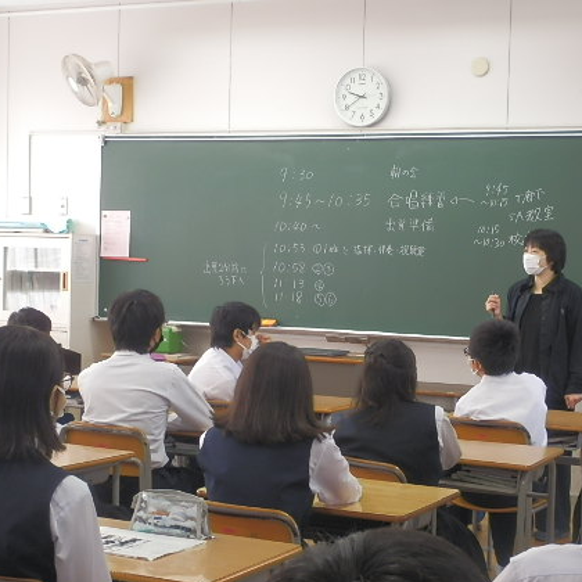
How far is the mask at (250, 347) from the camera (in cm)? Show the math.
Edges: (258, 339), (241, 358)
Actual size ≈ 10.8 cm
Size in pixels = sqrt((258 - 241)^2 + (358 - 339)^2) = 25 px
Focal length ≈ 1310 px
Depth = focal length * actual size / size in pixels = 1310 * 10.8 / 25 = 565.9 cm
